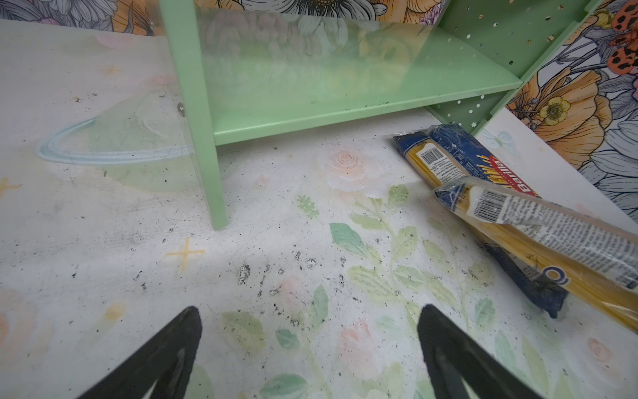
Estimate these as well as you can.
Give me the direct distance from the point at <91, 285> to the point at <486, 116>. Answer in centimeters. 60.0 cm
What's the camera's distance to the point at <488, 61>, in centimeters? 38.5 cm
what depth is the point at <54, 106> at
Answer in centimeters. 28.5 cm
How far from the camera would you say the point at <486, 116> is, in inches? 16.5 in
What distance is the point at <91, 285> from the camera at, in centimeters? 18.9 cm
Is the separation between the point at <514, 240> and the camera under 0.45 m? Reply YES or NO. YES
